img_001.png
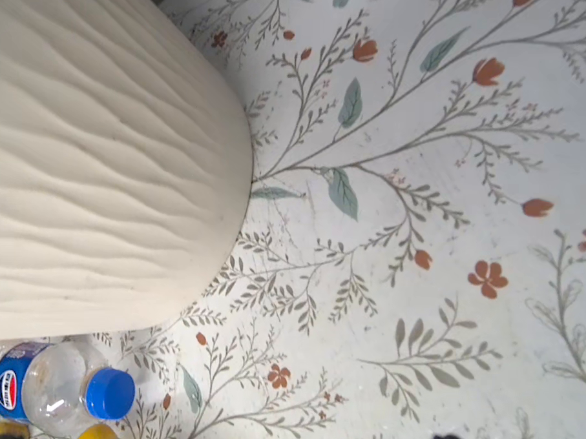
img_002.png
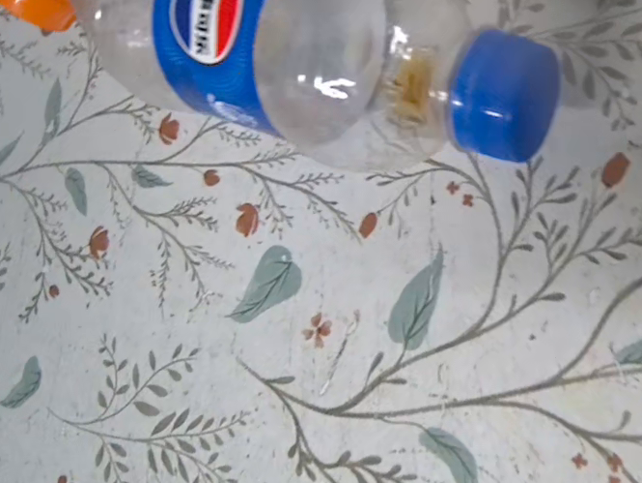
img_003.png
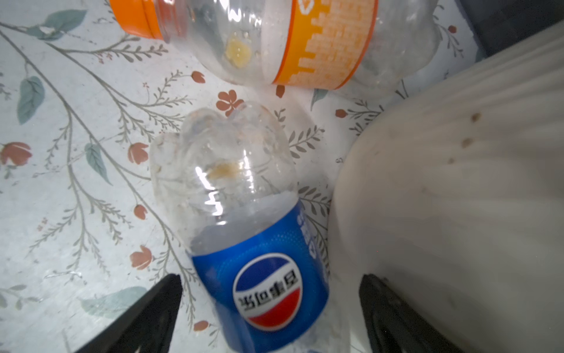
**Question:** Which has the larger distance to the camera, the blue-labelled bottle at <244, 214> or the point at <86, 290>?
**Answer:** the point at <86, 290>

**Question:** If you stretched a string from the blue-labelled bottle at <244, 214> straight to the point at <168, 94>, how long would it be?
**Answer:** about 91 mm

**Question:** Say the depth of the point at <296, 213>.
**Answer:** about 82 mm

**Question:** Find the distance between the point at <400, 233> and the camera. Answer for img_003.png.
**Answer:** about 83 mm

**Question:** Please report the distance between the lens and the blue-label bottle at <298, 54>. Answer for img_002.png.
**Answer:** about 172 mm

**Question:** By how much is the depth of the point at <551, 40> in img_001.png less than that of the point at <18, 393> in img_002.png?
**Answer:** 78 mm

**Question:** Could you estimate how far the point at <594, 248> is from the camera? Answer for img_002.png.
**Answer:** about 175 mm

